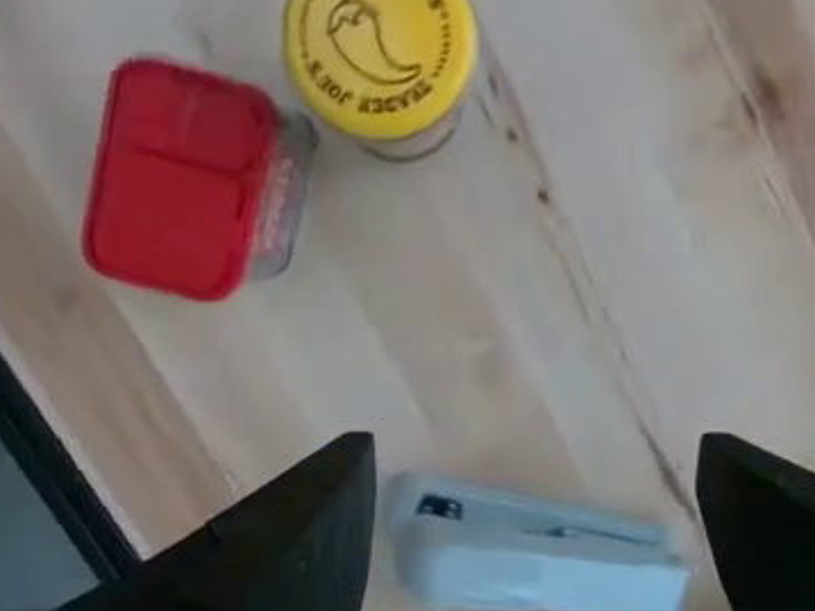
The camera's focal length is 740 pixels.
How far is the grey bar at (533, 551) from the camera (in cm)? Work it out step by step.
True size ≈ 12.2 cm
Edges: (392, 536), (688, 569)
Size in the image = √((688 − 392)² + (569 − 536)²) = 298 px
Depth = focal length × true size / size in the image = 740 × 12.2 / 298 = 30.3 cm
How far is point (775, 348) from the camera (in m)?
0.313
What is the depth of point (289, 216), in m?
0.271
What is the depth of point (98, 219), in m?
0.213
